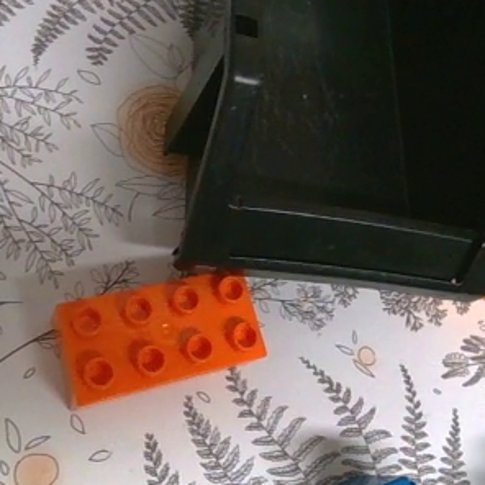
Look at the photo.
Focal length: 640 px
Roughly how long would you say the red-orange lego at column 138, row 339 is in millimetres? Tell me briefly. My estimate is 63mm.
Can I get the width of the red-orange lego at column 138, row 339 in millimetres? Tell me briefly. I'd put it at 30mm.
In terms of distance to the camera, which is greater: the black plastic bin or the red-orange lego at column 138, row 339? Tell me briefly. Probably the black plastic bin.
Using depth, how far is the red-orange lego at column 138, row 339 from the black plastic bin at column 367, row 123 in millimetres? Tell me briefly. 149mm or so.
